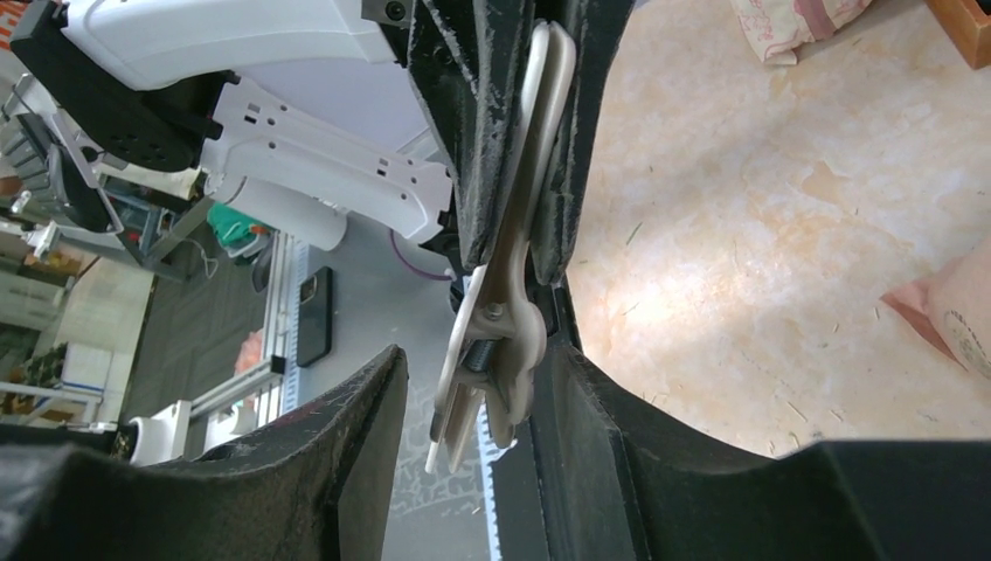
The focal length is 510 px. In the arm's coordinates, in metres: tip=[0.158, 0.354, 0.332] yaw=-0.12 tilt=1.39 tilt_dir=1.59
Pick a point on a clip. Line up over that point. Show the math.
Clip: pixel (500, 340)
Where the gripper would land: (736, 468)
Offset right in the picture ≈ 0.020 m, after correcting for the viewing angle (in raw pixels, the point is left of the landing spot)
Offset up in the picture ≈ -0.006 m, after correcting for the viewing angle (in raw pixels, the point is above the landing spot)
Picture right, in the arm's axes = (cos(yaw), sin(yaw)) = (cos(-0.12), sin(-0.12)) = (0.993, -0.120)
Picture up, in the arm's axes = (-sin(yaw), cos(yaw)) = (0.120, 0.993)
Move = offset right * picture right + offset up * picture up = 0.020 * (0.993, -0.120) + (-0.006) * (0.120, 0.993) = (0.019, -0.008) m
Goal = tip + move = (0.158, 0.354) + (0.019, -0.008) = (0.177, 0.346) m
Length of the move = sqrt(0.019^2 + (-0.008)^2) = 0.021 m
Lined up before moving (within 0.02 m)? 0.021 >= 0.02, so no
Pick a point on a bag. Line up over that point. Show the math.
Bag: pixel (949, 318)
Where the gripper would land: (736, 468)
Offset right in the picture ≈ 0.143 m
Offset up in the picture ≈ 0.062 m
Picture right, in the arm's axes = (cos(yaw), sin(yaw)) = (cos(-0.12), sin(-0.12)) = (0.993, -0.120)
Picture up, in the arm's axes = (-sin(yaw), cos(yaw)) = (0.120, 0.993)
Move = offset right * picture right + offset up * picture up = 0.143 * (0.993, -0.120) + 0.062 * (0.120, 0.993) = (0.149, 0.044) m
Goal = tip + move = (0.158, 0.354) + (0.149, 0.044) = (0.307, 0.398) m
Length of the move = sqrt(0.149^2 + 0.044^2) = 0.155 m
Lined up before moving (within 0.02 m)? 0.155 >= 0.02, so no
